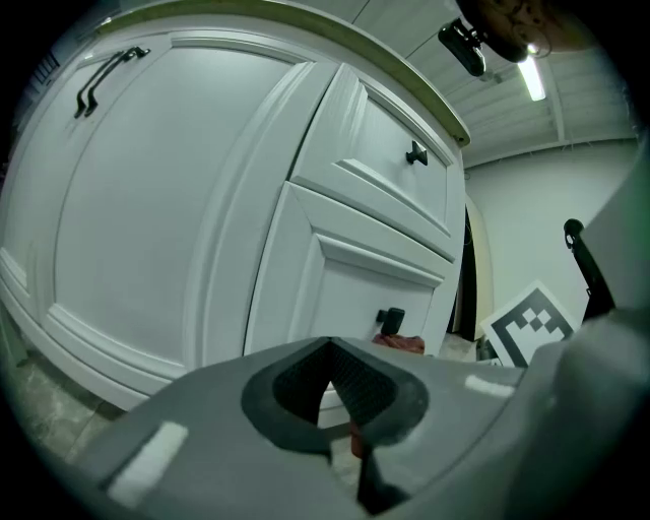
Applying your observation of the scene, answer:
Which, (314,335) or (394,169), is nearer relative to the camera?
(314,335)

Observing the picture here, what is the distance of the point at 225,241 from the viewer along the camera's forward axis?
0.321 feet

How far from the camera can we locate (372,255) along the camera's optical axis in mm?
146

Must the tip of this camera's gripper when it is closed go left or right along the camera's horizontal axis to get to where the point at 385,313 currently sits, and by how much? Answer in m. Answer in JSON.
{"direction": "right", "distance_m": 0.060}

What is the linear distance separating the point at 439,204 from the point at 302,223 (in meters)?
0.23

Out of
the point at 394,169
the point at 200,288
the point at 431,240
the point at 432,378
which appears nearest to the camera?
the point at 432,378

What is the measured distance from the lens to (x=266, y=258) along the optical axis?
10.8cm

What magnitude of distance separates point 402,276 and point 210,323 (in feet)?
0.65

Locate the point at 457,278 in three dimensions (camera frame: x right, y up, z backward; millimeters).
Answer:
(257, -35, -243)

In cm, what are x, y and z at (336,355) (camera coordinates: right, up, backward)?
(0.8, -6.6, -9.6)

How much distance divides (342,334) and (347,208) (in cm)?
12.3

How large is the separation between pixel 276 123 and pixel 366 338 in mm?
236

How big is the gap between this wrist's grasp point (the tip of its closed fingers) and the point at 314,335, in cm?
3.3

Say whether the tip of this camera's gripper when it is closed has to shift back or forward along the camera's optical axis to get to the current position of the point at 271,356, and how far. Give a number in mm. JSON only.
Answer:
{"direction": "back", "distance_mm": 33}

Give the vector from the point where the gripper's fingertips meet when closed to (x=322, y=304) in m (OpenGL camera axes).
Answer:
(-0.011, 0.014, -0.024)

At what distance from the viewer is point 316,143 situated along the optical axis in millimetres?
119

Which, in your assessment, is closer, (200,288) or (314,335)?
(200,288)

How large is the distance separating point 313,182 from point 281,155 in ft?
0.12

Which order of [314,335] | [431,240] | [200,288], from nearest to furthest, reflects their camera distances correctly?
[200,288]
[314,335]
[431,240]

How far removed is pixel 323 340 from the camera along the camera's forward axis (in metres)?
0.10

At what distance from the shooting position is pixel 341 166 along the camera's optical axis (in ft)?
0.43

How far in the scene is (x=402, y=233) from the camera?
0.17m

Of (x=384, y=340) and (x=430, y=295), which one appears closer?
(x=384, y=340)

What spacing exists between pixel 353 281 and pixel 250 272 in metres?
0.09

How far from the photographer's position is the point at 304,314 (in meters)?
0.12

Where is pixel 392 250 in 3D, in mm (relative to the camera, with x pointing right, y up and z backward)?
(72, 11, -158)

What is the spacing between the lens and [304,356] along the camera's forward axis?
80mm
